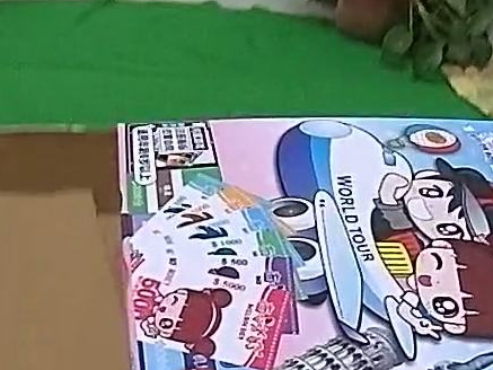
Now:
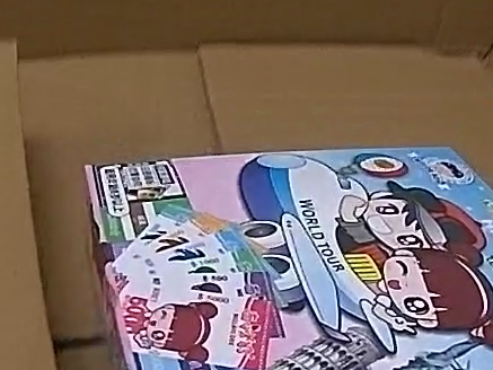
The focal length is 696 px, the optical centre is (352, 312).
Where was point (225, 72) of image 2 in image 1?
hidden
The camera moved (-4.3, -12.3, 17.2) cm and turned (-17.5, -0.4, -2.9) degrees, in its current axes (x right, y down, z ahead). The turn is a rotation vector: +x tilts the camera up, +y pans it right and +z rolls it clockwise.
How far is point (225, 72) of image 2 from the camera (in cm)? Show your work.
Same point in image 1: hidden, so can't triangulate
Depth ≈ 33.8 cm
